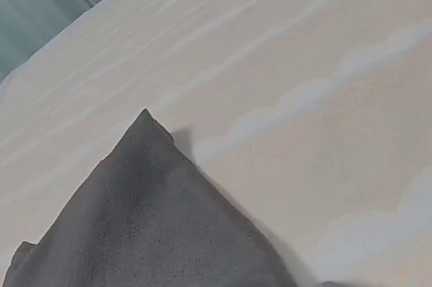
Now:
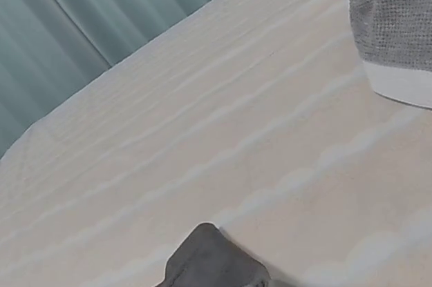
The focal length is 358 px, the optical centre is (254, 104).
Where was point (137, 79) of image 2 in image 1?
[117, 12]
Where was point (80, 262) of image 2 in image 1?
[34, 212]
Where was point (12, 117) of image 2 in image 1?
out of view
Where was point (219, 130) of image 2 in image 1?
[204, 46]
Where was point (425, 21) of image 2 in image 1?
out of view
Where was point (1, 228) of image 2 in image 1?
out of view
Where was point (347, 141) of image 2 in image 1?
[378, 42]
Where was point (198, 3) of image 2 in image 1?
out of view
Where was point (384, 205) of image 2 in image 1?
out of view
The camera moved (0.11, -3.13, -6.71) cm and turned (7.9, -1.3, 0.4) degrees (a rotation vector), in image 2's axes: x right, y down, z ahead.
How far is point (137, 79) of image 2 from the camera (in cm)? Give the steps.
In image 1: (117, 12)
Lens distortion: too large to triangulate
Estimated depth ≈ 77.8 cm
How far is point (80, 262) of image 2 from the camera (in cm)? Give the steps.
In image 1: (34, 212)
Lens distortion: too large to triangulate
Estimated depth ≈ 29.6 cm
